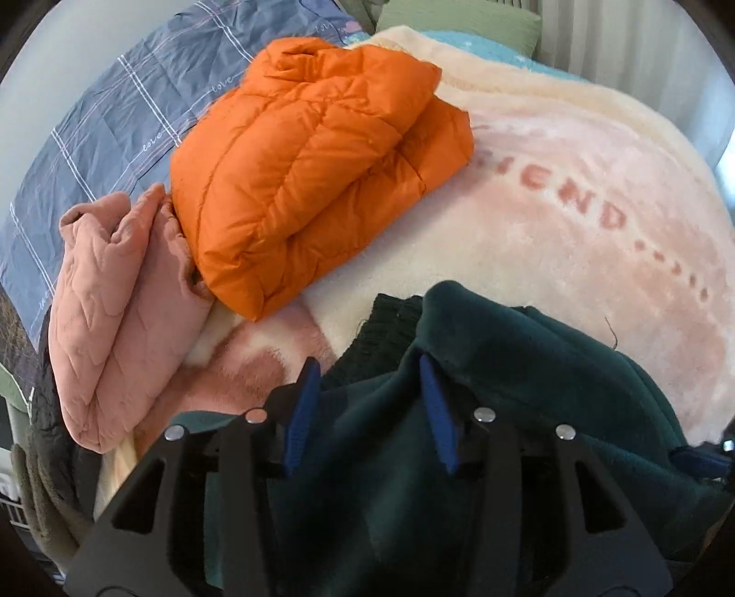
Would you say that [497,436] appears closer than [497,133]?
Yes

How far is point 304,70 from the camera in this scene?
6.49 inches

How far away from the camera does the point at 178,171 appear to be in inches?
9.06

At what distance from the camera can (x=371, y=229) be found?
18.2 centimetres

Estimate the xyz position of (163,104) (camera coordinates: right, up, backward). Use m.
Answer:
(-0.581, 0.533, -0.503)

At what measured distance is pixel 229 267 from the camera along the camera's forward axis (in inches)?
6.05

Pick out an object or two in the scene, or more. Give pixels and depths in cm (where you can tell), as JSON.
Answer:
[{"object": "folded orange puffer jacket", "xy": [313, 161], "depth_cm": 15.2}, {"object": "pink blanket", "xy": [551, 221], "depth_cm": 16.8}, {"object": "folded pink quilted garment", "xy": [120, 299]}, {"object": "dark green fleece garment", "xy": [528, 377]}, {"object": "blue checked duvet", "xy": [115, 115]}]

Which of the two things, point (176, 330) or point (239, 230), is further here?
point (176, 330)

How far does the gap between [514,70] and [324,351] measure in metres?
0.608

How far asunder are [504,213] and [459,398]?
150mm

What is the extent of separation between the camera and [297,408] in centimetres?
8.4

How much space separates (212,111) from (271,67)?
0.119m

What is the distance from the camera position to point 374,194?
0.589 ft

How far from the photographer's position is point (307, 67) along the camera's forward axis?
0.164m

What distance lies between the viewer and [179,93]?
0.513m

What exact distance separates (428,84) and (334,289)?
16.4 cm

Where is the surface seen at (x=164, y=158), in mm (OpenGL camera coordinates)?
(-548, 361, -547)

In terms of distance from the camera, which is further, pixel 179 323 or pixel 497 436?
pixel 179 323
